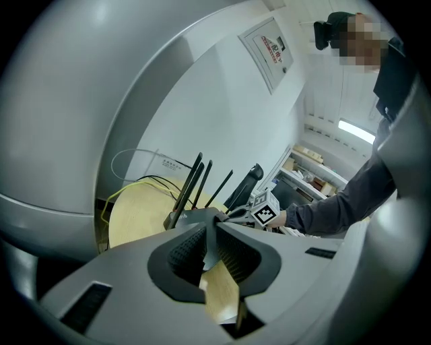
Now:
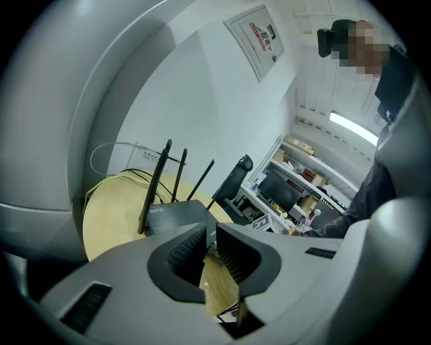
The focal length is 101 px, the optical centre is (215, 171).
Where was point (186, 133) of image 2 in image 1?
[203, 143]
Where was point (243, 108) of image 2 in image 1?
[256, 120]
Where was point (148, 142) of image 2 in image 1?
[168, 151]
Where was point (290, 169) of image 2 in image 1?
[300, 178]
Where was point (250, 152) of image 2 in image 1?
[260, 161]
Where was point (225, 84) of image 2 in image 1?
[240, 97]
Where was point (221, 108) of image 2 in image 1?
[236, 120]
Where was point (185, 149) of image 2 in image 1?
[210, 161]
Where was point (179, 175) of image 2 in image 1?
[202, 185]
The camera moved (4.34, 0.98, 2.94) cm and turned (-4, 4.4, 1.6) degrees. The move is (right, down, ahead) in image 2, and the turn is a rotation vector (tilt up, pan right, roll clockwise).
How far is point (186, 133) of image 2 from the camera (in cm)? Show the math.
Same point in image 1: (203, 143)
Lens distortion: small
Corrected for the turn = (203, 143) rotated by (4, -4.4, -1.6) degrees = (194, 135)
Shift in x = 194 − 186 = 8 px, too small to triangulate
Estimated depth ≈ 54.4 cm
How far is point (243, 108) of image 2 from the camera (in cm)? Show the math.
Same point in image 1: (256, 120)
Lens distortion: too large to triangulate
Estimated depth ≈ 67.5 cm
